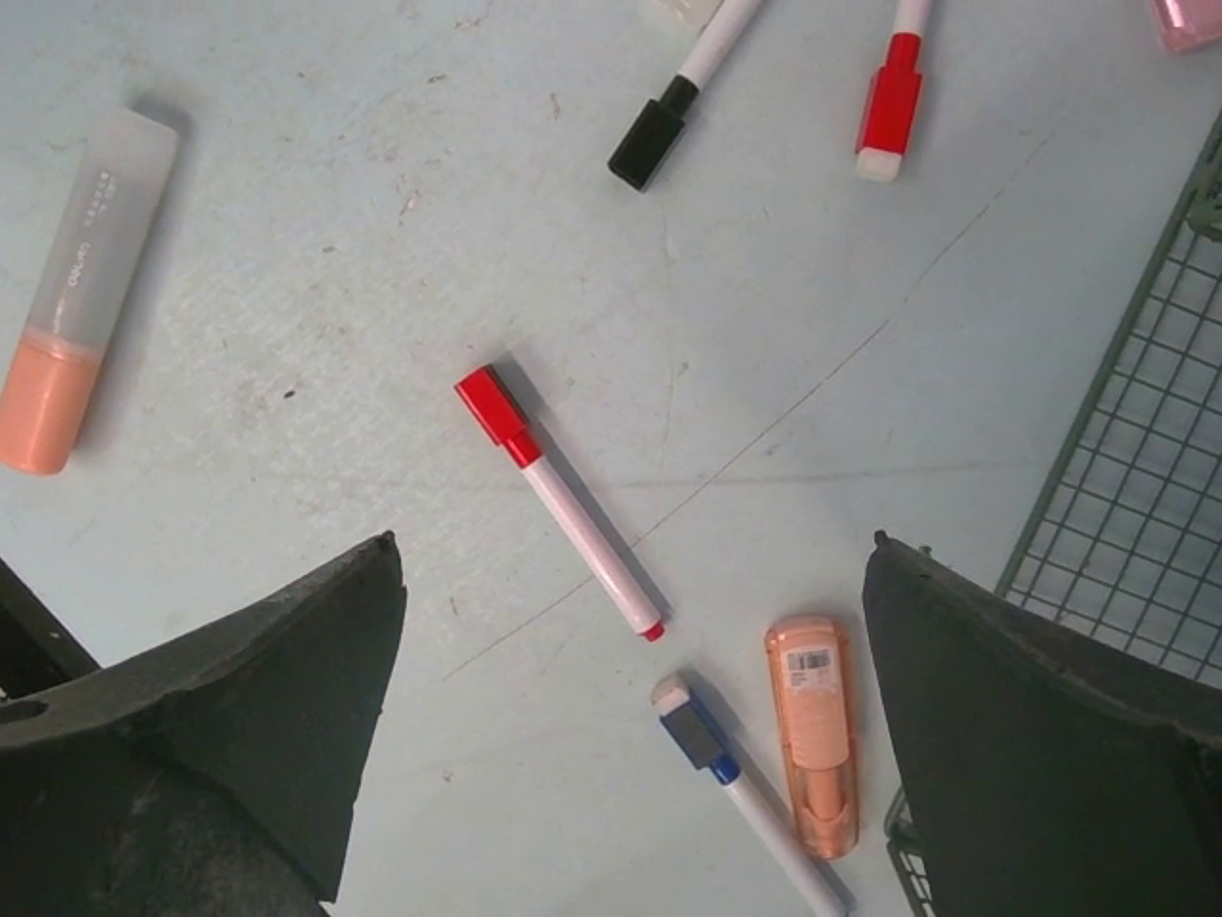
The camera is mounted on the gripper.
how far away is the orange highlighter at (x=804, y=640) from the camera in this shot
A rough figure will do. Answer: 10 in.
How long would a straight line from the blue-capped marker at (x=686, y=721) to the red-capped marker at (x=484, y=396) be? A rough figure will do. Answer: 5 in.
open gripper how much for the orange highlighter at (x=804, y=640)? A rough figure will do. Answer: 1 in.
